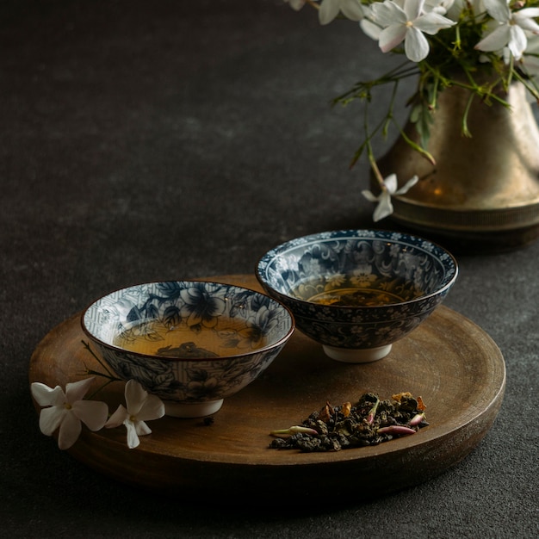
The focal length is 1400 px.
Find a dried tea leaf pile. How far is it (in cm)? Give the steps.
Pixel: (354, 424)
Endpoints: (269, 443), (424, 409)
Span in the image = sqrt((424 - 269)^2 + (443 - 409)^2) = 159 px
Real span ≈ 7.1 cm
Distance from the camera = focal length * real span / span in the image = 1400 * 7.1 / 159 = 62.5 cm
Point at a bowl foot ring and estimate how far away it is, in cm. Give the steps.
Pixel: (356, 354)
Endpoints: (325, 354), (388, 353)
Span in the image = sqrt((388 - 325)^2 + (354 - 353)^2) = 63 px
Real span ≈ 3.1 cm
Distance from the camera = focal length * real span / span in the image = 1400 * 3.1 / 63 = 68.9 cm
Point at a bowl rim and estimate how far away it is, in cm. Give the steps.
Pixel: (180, 358)
Endpoints: (80, 324), (295, 325)
Span in the image = sqrt((295 - 80)^2 + (325 - 324)^2) = 215 px
Real span ≈ 9.6 cm
Distance from the camera = focal length * real span / span in the image = 1400 * 9.6 / 215 = 62.5 cm
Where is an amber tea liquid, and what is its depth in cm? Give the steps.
Pixel: (187, 340)
Endpoints: (114, 338), (266, 340)
Span in the image = sqrt((266 - 114)^2 + (340 - 338)^2) = 152 px
Real span ≈ 7.2 cm
Distance from the camera = focal length * real span / span in the image = 1400 * 7.2 / 152 = 66.3 cm
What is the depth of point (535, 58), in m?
0.82
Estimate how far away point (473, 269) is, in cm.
89.5
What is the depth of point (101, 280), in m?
0.88
